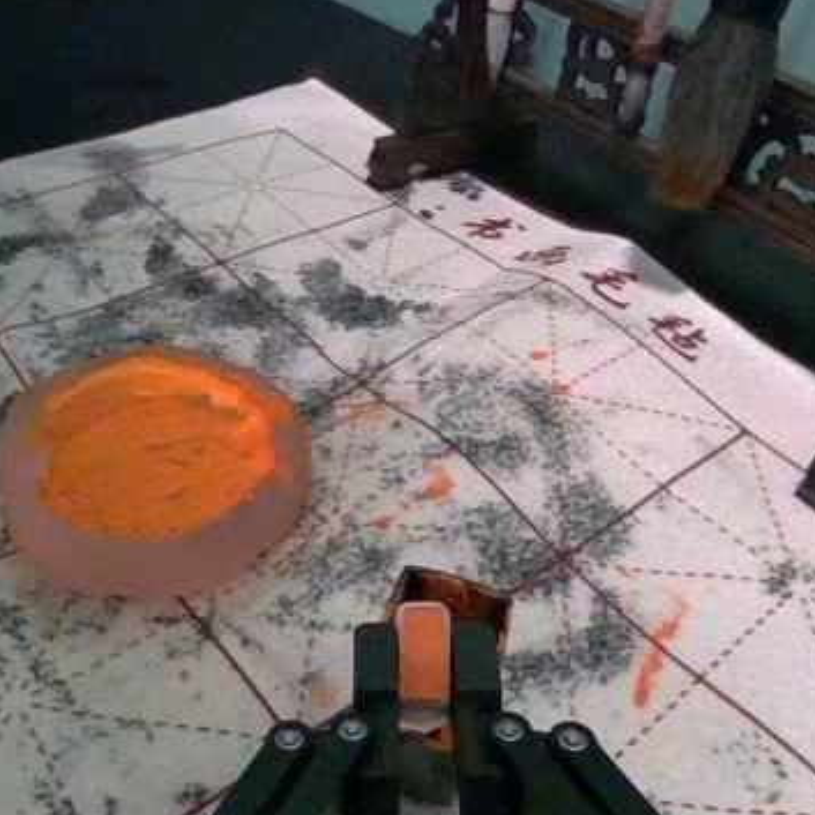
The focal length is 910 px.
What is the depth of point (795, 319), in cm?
37.7
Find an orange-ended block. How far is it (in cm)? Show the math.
Location: (428, 659)
Endpoints: (422, 601), (422, 733)
Apparent size = 733 - 601 = 132 px
Real size ≈ 2.2 cm
Depth = focal length * real size / apparent size = 910 * 2.2 / 132 = 15.2 cm
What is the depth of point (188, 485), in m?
0.271
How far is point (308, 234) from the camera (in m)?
0.415
